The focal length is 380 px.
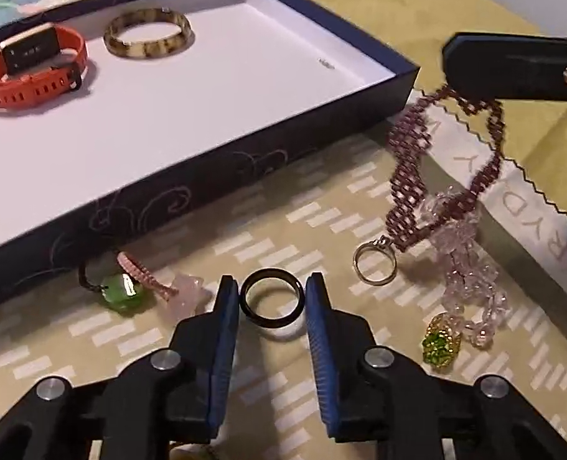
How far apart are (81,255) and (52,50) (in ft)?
0.540

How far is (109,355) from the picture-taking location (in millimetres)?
118

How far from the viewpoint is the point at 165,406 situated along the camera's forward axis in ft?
0.230

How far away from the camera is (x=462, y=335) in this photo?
0.460 feet

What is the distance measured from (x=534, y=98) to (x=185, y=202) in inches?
5.18

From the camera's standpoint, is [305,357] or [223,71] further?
[223,71]

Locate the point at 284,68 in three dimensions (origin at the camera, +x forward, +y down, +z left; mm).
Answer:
(229, -103, -1)

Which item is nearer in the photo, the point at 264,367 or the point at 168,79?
the point at 264,367

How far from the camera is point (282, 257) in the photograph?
0.499 feet

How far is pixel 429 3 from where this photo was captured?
356mm

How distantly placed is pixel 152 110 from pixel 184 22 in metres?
0.095

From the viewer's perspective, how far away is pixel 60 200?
0.148m

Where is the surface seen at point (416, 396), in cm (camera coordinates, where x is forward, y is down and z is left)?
(6.8, 3.4, -2.7)

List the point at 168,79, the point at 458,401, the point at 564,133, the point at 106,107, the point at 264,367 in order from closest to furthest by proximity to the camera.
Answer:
the point at 458,401 → the point at 264,367 → the point at 106,107 → the point at 168,79 → the point at 564,133

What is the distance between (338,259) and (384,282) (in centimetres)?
2.1

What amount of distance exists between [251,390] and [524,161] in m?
0.213

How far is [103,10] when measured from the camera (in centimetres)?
22.0

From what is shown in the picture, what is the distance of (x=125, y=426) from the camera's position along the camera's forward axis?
60mm

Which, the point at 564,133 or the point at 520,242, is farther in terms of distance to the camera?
the point at 564,133

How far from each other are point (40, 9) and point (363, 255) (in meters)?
0.491

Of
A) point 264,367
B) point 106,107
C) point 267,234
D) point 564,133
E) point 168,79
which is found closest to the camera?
point 264,367

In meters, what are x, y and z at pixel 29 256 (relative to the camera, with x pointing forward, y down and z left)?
(0.111, 0.011, 0.087)

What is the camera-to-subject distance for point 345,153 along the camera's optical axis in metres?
0.192
